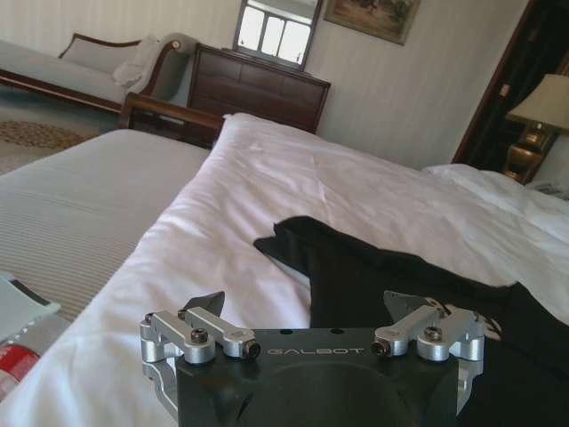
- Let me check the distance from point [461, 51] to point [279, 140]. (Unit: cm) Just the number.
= 295
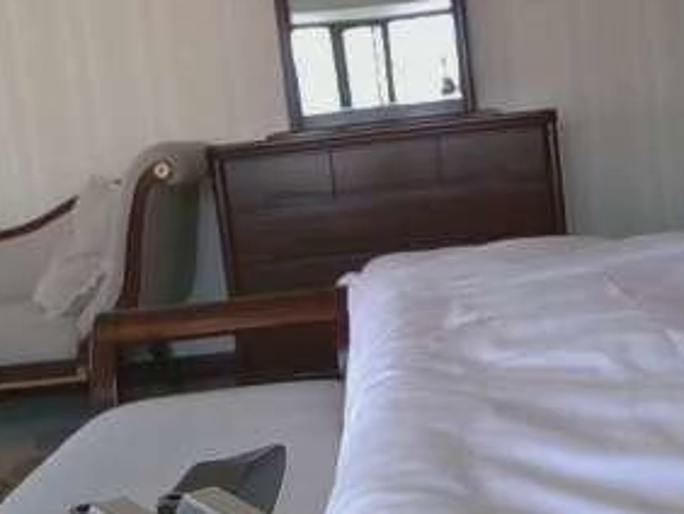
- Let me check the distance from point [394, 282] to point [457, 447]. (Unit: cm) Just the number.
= 83
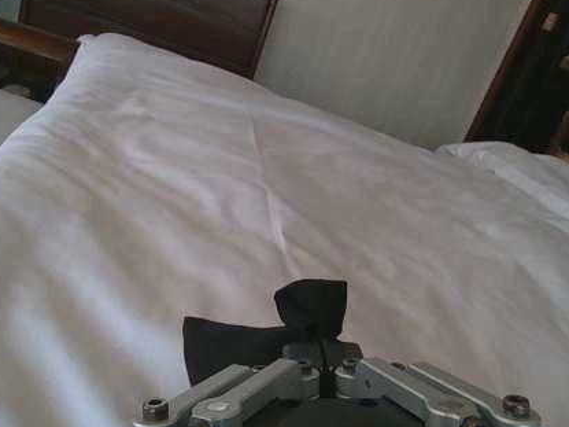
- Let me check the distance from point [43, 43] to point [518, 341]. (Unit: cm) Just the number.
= 122
